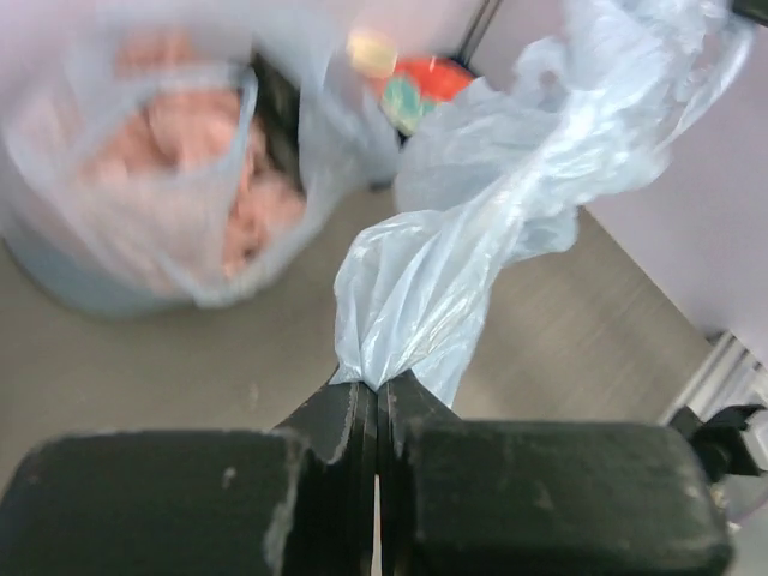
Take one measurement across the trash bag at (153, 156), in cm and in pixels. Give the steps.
Real size ≈ 31.9 cm
Endpoints: (13, 167), (397, 139)
Size in pixels = √((397 - 13)² + (167 - 139)²) = 385 px
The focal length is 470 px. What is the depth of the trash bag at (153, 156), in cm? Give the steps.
Distance from the camera = focal length · real size / size in pixels = 470 · 31.9 / 385 = 38.9 cm
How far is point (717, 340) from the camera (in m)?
0.826
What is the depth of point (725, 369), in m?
0.798
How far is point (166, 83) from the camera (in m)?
0.339
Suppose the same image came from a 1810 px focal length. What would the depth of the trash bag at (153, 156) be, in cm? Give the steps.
Distance from the camera = focal length · real size / size in pixels = 1810 · 31.9 / 385 = 150.0 cm
